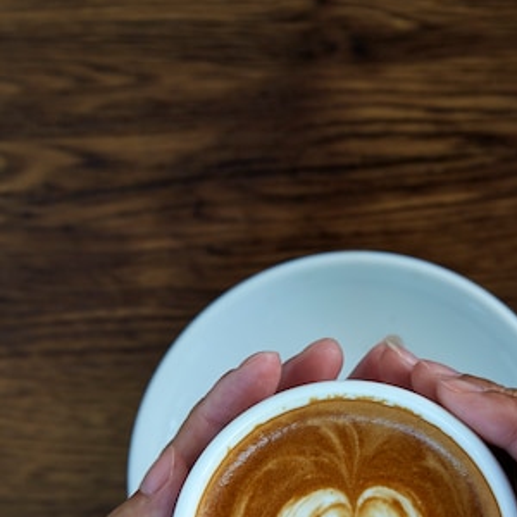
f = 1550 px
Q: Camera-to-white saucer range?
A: 0.53 metres
